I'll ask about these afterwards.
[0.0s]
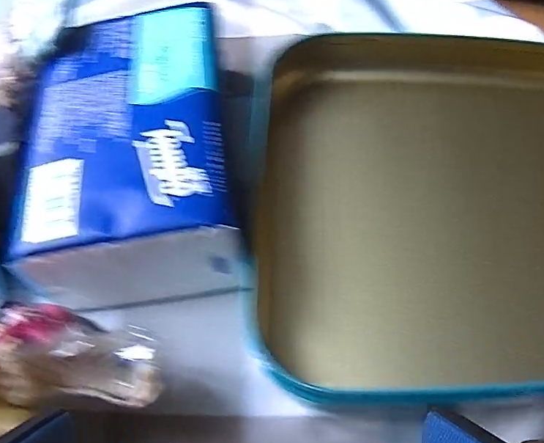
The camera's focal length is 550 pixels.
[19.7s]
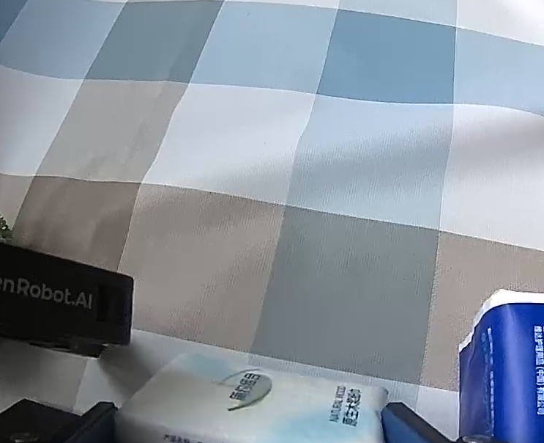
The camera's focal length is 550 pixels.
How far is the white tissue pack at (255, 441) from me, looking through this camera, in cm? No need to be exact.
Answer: 12
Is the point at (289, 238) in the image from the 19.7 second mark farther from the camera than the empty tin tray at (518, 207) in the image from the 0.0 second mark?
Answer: No
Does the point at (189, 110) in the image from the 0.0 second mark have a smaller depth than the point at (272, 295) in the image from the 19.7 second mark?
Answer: No
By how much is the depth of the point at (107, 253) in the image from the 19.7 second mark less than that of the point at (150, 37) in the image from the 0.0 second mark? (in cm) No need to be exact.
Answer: 5
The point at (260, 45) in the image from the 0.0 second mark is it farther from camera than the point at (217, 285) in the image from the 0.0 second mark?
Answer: Yes
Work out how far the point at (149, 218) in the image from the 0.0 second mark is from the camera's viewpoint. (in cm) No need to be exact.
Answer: 21
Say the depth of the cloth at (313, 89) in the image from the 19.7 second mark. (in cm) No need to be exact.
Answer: 25
